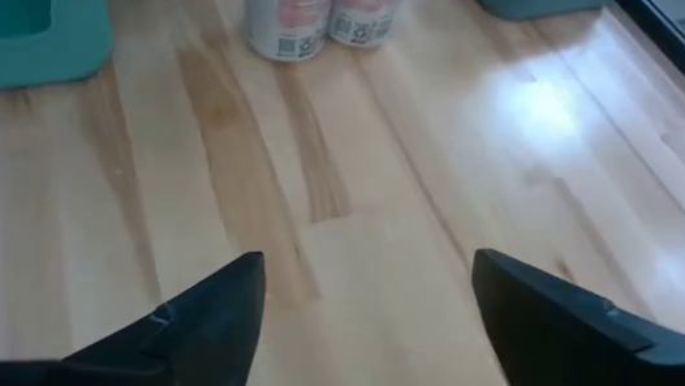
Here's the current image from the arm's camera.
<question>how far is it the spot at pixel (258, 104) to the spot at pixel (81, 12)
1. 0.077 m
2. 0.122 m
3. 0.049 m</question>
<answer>2</answer>
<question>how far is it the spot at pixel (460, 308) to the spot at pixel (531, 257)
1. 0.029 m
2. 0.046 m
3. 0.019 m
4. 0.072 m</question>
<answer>4</answer>
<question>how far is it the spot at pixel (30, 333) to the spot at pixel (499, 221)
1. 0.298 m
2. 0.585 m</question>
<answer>1</answer>
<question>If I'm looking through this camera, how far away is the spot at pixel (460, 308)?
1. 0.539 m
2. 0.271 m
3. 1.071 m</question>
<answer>2</answer>
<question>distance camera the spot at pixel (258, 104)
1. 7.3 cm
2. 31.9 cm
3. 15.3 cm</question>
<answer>2</answer>
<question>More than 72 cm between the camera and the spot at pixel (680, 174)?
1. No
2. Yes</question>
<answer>1</answer>
